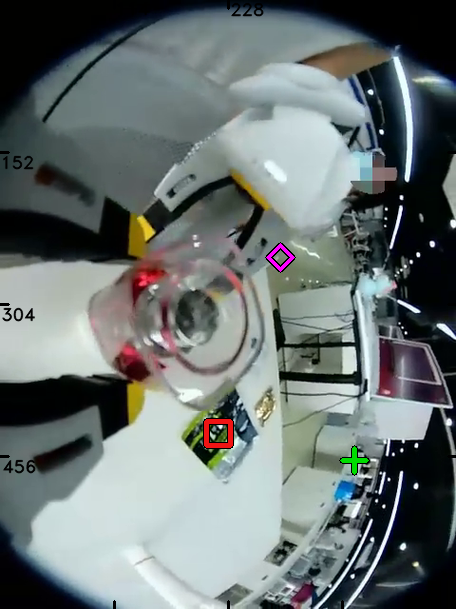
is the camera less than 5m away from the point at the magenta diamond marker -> Yes
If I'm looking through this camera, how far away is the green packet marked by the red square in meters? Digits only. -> 0.25
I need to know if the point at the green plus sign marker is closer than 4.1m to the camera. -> Yes
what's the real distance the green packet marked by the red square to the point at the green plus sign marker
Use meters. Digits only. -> 3.55
